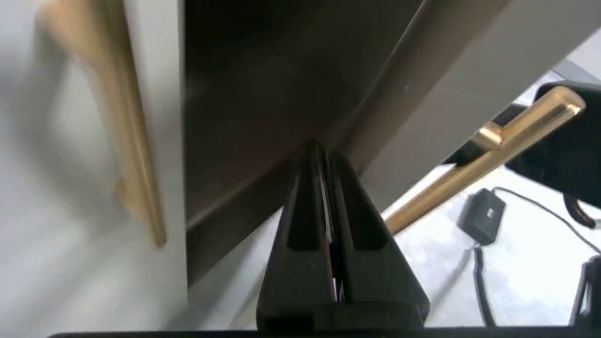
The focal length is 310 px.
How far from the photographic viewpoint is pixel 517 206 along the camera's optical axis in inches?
47.54

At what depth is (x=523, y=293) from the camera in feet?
3.245

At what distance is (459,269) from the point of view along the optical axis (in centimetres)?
95.2

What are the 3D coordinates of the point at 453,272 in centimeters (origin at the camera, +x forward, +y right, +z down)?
(93.8, 46.8, 31.0)

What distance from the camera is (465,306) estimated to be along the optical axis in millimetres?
889

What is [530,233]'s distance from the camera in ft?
3.787

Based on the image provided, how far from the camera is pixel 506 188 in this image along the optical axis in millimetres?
1235

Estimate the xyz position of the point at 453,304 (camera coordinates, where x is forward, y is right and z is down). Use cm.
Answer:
(88.5, 44.3, 38.6)

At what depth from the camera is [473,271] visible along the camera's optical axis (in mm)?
964

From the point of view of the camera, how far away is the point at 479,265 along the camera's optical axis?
0.983 meters

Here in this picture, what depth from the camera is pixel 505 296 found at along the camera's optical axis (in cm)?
96.0

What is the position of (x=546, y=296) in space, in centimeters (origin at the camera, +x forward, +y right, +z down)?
(101.8, 82.2, 41.8)
